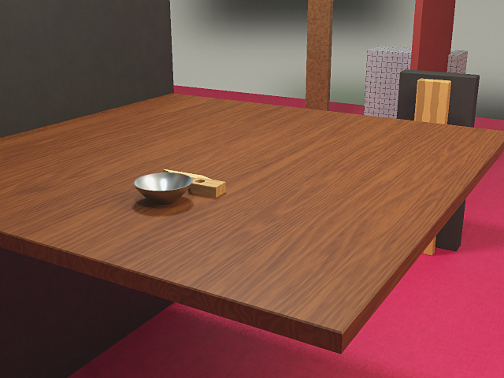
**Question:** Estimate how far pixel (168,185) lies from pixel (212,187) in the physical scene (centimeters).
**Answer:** Around 8.3 cm.

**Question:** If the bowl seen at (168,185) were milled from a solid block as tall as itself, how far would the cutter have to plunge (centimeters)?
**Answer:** Around 3.5 cm.

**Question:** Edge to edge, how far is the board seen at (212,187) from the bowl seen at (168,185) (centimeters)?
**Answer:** Around 1.4 cm.

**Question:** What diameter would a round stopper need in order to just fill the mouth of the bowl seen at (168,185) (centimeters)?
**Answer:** Around 10.1 cm.

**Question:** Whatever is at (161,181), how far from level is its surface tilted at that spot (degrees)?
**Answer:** Around 51 deg.

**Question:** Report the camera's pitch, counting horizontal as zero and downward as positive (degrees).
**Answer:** Around 19 deg.

